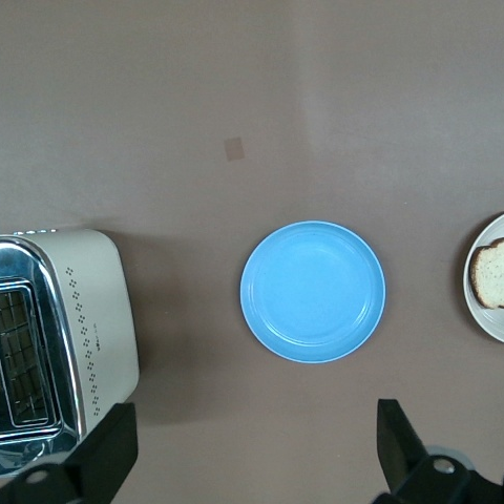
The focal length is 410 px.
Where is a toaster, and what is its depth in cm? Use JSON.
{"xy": [43, 293], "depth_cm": 39.7}
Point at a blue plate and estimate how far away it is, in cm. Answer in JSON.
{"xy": [314, 280], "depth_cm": 57.0}
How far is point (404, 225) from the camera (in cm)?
57.0
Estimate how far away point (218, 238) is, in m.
0.571
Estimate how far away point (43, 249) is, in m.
0.407
